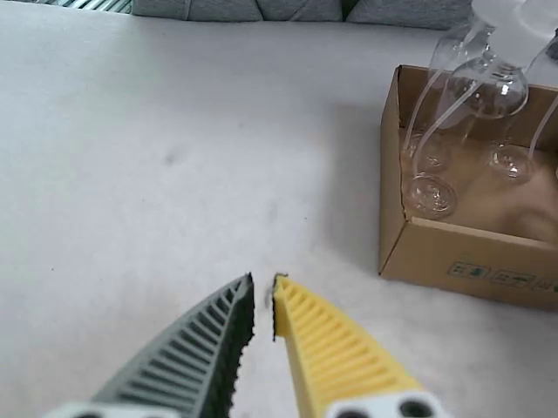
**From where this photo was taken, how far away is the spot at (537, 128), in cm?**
33.7 centimetres

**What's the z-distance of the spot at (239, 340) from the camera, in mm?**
112 millimetres

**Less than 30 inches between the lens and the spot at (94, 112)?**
yes

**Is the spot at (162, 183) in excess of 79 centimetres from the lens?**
no

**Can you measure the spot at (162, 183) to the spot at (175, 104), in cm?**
11.4 centimetres

